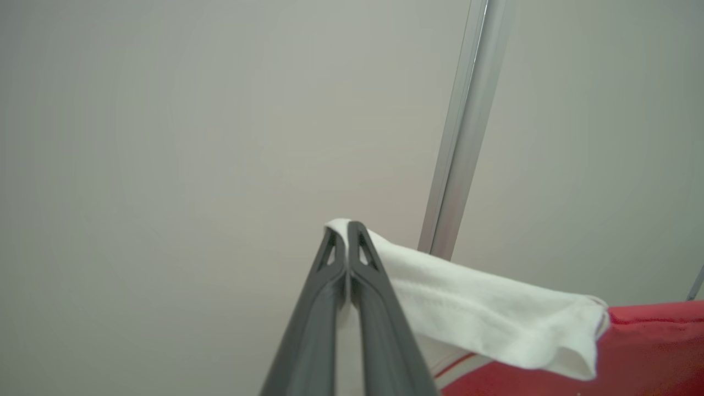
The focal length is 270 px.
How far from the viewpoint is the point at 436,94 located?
40.0 centimetres

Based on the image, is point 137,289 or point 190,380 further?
point 190,380

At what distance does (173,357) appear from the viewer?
398mm

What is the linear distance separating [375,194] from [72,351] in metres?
0.485

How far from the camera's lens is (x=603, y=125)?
402mm

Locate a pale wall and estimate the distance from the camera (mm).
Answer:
(164, 137), 318 mm

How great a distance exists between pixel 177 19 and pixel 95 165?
0.192m

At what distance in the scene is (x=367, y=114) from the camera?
1.267 feet

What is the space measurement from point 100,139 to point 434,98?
1.426ft

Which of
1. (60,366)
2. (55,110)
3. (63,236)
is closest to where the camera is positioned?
(55,110)

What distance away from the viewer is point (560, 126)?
39.3cm

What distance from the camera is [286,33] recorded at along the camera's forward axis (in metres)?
0.327

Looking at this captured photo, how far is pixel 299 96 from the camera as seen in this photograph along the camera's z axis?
0.352 metres

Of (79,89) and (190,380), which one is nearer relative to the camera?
(79,89)

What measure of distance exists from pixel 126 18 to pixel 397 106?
1.109 feet

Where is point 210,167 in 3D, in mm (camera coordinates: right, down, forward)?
(-181, -55, 343)

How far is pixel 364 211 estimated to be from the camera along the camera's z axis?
42.7 centimetres

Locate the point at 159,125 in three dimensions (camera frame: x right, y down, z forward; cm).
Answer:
(-22.9, -10.0, 31.3)
